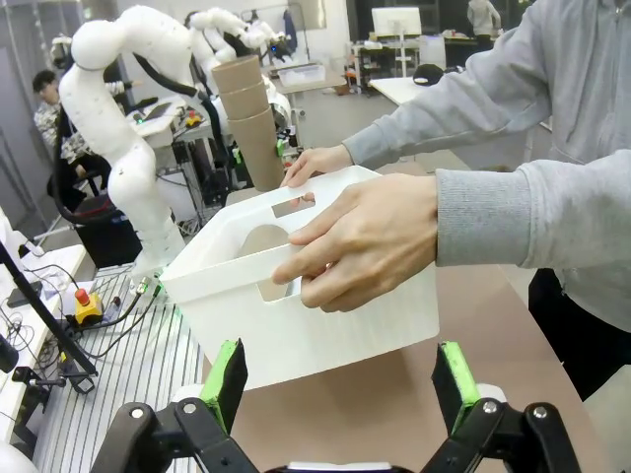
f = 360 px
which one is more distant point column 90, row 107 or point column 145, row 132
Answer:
Point column 145, row 132.
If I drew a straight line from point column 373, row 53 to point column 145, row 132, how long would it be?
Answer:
3.91 m.
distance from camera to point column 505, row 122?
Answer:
0.48 m.
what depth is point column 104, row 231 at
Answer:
2.07 m.
